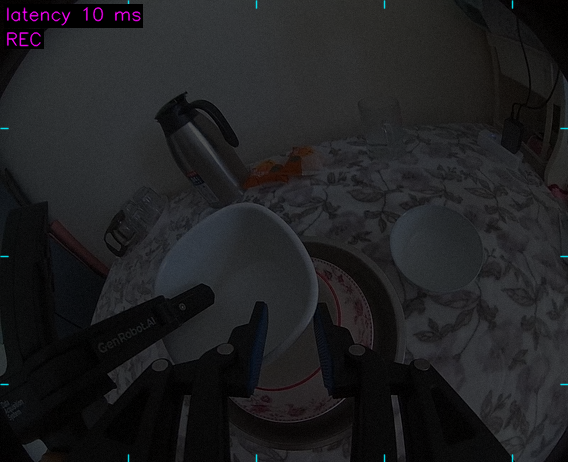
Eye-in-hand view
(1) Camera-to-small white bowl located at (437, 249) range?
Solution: ~22.1 centimetres
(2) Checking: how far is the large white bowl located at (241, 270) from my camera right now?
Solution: ~18.9 centimetres
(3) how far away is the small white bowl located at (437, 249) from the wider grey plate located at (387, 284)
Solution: ~10.0 centimetres
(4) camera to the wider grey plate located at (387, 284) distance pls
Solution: ~18.8 centimetres
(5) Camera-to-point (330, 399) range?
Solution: ~16.1 centimetres
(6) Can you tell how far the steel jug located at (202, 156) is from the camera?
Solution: ~39.5 centimetres
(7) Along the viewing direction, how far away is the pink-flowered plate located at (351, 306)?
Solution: ~20.9 centimetres
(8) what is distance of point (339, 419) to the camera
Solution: ~14.3 centimetres
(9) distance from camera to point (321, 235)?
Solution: ~33.1 centimetres
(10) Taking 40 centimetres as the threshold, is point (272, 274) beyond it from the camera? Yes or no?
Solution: No
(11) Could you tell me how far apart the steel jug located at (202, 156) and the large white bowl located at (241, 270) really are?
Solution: ~32.3 centimetres
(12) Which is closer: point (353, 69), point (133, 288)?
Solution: Point (353, 69)
